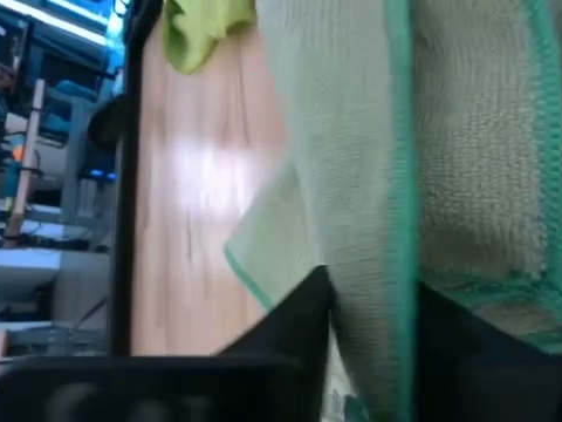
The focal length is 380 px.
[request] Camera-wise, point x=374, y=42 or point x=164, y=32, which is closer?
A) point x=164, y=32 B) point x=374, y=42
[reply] B) point x=374, y=42
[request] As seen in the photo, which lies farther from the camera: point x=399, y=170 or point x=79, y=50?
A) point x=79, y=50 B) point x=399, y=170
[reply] A) point x=79, y=50
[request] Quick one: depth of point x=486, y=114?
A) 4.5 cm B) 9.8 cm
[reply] B) 9.8 cm
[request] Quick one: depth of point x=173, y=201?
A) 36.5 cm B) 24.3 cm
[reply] A) 36.5 cm
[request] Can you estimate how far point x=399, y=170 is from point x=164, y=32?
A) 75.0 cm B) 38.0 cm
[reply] B) 38.0 cm
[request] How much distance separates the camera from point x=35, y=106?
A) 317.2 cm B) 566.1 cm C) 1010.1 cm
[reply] A) 317.2 cm
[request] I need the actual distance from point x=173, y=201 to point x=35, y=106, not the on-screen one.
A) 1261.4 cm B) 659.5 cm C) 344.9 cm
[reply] C) 344.9 cm
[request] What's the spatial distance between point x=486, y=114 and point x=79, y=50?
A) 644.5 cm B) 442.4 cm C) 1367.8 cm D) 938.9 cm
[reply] B) 442.4 cm
